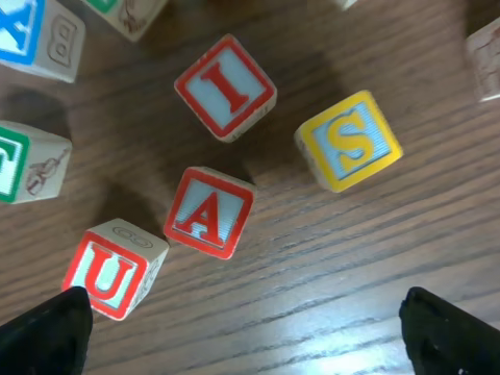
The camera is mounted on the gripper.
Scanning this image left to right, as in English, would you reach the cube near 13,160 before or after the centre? before
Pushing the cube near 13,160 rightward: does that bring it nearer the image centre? yes
